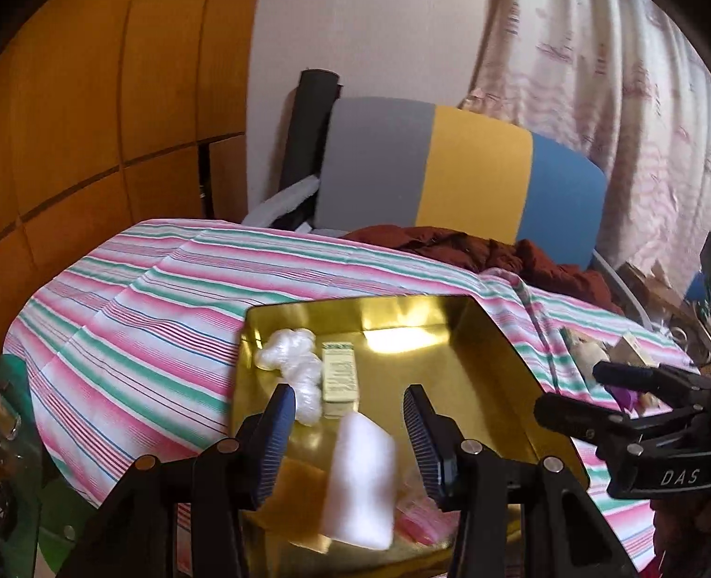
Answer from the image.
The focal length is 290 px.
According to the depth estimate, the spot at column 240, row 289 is 0.41 metres from the camera.
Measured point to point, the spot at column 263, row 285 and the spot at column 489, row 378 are 0.34 metres apart.
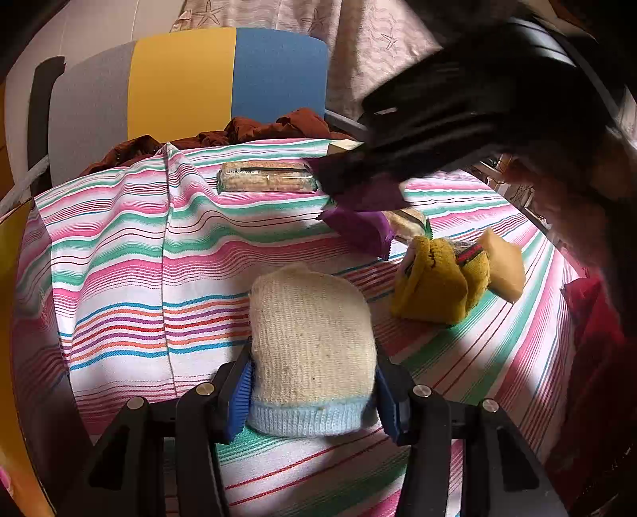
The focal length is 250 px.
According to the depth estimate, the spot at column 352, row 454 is 0.09 metres from the camera.
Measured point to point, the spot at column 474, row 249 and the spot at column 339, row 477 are 0.16 metres apart.
